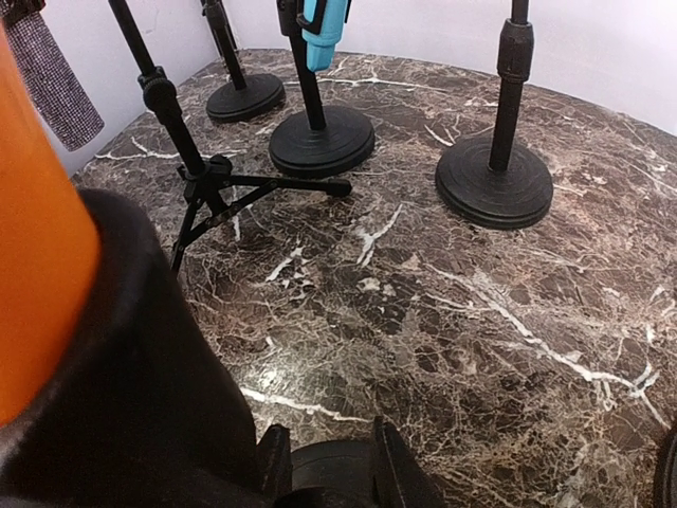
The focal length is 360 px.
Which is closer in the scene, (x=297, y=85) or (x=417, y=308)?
(x=417, y=308)

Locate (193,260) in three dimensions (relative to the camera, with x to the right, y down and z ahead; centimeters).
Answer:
(-12.0, 0.5, 30.7)

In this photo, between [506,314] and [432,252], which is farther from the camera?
[432,252]

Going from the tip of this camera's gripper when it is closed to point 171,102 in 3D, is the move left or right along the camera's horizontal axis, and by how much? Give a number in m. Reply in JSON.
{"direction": "left", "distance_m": 0.105}

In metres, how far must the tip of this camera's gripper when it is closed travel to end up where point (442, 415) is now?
0.13

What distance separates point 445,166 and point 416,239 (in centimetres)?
7.7

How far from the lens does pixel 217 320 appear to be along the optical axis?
0.873ft

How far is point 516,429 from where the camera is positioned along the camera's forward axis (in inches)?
7.19

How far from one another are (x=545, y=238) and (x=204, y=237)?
297mm

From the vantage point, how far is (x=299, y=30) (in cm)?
26.0

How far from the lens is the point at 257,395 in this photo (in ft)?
0.74

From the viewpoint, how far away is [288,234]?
0.31 metres

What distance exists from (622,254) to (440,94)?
282 millimetres

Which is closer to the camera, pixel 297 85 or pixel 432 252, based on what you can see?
pixel 432 252

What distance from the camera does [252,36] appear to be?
629mm

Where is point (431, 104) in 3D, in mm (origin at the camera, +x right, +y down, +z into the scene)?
(121, -178, 393)

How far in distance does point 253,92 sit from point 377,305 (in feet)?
1.13

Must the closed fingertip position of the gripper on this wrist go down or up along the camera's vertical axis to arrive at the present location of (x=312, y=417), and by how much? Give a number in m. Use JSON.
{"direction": "down", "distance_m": 0.050}

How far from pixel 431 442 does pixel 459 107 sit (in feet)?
1.17

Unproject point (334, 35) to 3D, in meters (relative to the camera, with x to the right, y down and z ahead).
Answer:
(0.005, -0.169, 0.245)

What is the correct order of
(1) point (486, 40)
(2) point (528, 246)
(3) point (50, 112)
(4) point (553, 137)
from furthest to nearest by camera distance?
(1) point (486, 40) → (4) point (553, 137) → (2) point (528, 246) → (3) point (50, 112)

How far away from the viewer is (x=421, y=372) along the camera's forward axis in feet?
0.71

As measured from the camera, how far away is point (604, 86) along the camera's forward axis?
1.172 feet

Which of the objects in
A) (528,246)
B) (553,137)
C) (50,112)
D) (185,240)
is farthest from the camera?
(553,137)

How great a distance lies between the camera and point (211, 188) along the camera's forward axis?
0.918 feet

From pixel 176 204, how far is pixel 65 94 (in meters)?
0.18

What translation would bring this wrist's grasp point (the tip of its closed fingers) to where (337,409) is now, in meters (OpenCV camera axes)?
(0.005, 0.044, 0.118)
